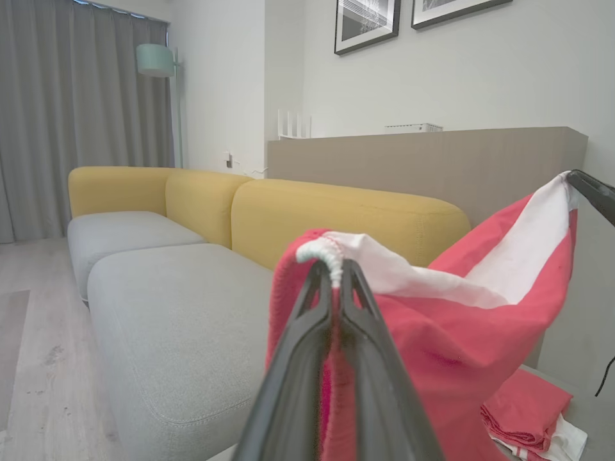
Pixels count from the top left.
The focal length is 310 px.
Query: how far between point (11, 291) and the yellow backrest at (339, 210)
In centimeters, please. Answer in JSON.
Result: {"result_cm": 193.7}
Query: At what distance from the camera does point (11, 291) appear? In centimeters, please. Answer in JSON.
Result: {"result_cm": 177.0}
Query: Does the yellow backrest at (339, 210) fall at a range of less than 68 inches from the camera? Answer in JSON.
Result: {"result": true}
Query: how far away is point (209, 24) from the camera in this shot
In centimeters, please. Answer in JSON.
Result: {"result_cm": 238.0}
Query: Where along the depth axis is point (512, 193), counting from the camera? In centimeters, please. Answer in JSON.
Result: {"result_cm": 83.6}
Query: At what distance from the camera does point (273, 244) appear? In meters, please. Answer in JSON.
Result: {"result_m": 1.300}
